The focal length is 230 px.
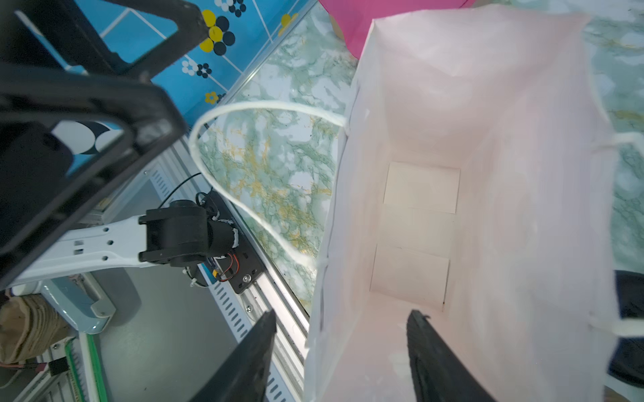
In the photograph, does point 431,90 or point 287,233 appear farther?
point 287,233

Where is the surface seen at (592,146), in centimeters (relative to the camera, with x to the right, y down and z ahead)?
(13.2, -2.4, 11.7)

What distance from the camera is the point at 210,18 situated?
45.2 cm

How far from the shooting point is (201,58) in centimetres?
48.9

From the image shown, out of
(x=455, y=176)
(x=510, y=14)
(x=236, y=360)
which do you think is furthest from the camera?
(x=455, y=176)

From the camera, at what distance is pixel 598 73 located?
334 mm

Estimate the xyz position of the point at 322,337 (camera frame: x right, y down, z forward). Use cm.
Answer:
(-1.0, 8.0, 13.4)

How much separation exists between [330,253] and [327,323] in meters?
0.043

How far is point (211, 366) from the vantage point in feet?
1.347

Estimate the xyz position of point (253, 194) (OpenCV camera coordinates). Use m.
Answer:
(-0.174, -0.002, 0.454)

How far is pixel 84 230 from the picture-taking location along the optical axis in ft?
0.944

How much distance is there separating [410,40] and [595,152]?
0.387 feet

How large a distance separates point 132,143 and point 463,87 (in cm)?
20.5

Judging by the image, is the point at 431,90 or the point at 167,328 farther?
the point at 167,328

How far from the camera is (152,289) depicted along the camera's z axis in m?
0.477

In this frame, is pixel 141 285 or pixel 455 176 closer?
pixel 455 176

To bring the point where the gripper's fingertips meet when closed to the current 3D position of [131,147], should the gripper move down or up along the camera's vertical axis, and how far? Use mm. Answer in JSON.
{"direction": "up", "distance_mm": 64}

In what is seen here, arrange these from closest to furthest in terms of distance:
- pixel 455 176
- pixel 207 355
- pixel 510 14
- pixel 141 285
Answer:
pixel 510 14 → pixel 455 176 → pixel 207 355 → pixel 141 285

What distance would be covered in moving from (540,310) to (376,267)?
0.244m

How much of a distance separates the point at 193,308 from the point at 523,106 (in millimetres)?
579

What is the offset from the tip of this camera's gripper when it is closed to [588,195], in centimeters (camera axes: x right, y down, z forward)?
(13.0, -5.0, 2.2)

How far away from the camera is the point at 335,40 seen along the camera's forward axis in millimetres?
469

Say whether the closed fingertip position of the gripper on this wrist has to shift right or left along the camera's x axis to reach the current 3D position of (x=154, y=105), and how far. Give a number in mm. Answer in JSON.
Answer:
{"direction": "left", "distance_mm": 54}

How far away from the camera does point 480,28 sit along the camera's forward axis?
0.133m

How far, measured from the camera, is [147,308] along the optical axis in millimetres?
471

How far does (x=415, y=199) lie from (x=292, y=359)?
325 mm

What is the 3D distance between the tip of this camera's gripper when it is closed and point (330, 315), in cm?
5.9
